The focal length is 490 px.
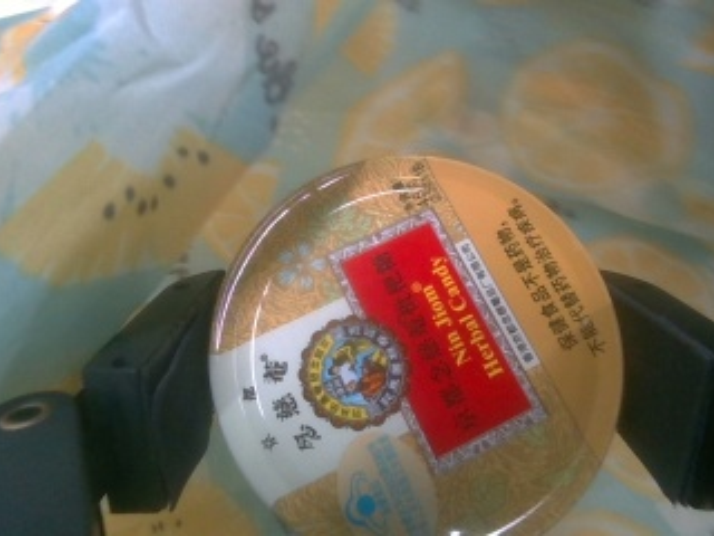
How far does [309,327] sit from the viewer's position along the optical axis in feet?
0.235

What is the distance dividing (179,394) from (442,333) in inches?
1.53

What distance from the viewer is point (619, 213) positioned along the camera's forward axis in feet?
0.565

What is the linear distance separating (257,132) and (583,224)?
4.95 inches

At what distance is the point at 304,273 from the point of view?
0.241 feet

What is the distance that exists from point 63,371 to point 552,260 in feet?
0.460

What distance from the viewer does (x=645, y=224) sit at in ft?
0.560

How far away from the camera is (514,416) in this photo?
0.070 metres

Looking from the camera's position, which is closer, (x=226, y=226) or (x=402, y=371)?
(x=402, y=371)

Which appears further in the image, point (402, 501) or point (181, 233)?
point (181, 233)

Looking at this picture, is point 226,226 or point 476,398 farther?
point 226,226

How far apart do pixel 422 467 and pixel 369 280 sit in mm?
28

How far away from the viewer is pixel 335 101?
0.621 ft

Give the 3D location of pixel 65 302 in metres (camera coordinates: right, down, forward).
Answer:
(-0.090, 0.011, 0.148)

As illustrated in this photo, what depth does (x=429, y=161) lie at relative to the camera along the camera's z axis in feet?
0.254

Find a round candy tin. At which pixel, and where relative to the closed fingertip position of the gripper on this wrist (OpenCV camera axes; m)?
[418,353], offset (-0.001, 0.005, -0.043)

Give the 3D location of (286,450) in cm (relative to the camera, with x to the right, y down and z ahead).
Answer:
(-1.0, 2.6, 6.8)

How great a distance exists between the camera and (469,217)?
0.246ft
